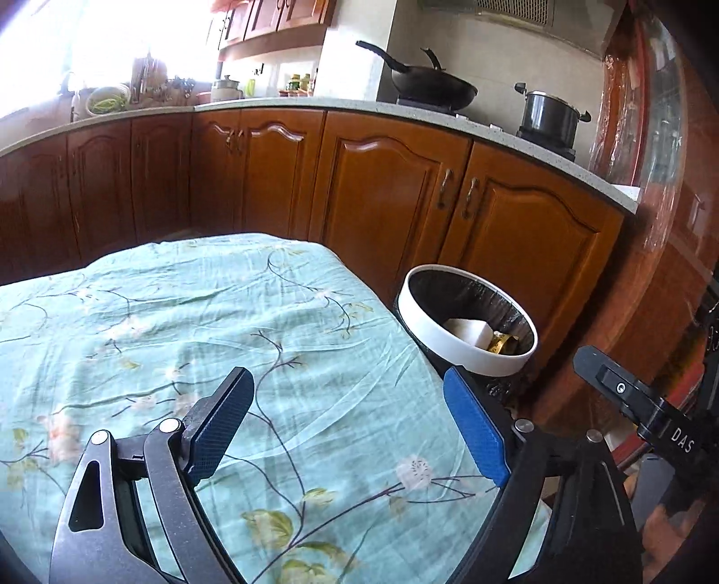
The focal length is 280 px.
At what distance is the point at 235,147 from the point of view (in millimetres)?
1020

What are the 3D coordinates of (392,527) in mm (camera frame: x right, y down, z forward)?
(31, 155, 135)

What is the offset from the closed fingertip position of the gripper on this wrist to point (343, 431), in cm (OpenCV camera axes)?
(-0.2, 7.2, 6.9)

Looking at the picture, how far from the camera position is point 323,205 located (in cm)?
90.1

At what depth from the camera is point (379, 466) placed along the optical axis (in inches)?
6.97

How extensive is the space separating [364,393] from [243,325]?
0.473ft

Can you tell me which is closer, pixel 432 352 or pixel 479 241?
pixel 432 352

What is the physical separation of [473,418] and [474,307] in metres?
0.39

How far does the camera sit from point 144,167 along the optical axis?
3.381 feet

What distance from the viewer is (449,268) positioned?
424 mm

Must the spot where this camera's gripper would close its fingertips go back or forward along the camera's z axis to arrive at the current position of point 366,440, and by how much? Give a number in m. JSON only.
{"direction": "forward", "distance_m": 0.065}

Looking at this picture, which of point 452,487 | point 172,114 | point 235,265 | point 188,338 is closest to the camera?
point 452,487

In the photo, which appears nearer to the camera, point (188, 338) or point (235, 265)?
point (188, 338)

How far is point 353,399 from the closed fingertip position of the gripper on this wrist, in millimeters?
113

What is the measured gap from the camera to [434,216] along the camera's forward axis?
71.1cm

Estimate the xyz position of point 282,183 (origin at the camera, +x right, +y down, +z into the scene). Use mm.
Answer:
(-237, -418, 962)

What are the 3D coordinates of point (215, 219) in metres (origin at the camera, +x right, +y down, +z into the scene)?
(-0.670, -0.394, 1.283)

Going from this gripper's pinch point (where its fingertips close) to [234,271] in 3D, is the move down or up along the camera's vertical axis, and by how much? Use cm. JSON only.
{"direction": "up", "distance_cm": 6.8}

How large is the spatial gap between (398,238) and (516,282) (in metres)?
0.37

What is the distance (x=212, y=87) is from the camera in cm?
118.5

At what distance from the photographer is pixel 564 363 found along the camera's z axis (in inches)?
26.26

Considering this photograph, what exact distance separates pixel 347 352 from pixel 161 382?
184 mm

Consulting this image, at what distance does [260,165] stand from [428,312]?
0.91m

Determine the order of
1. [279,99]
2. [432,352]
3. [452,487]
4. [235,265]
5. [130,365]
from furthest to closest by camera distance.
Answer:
1. [279,99]
2. [235,265]
3. [432,352]
4. [130,365]
5. [452,487]

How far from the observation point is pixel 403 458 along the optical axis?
0.18m

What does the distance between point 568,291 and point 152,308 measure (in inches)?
34.62

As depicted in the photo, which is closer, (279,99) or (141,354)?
(141,354)
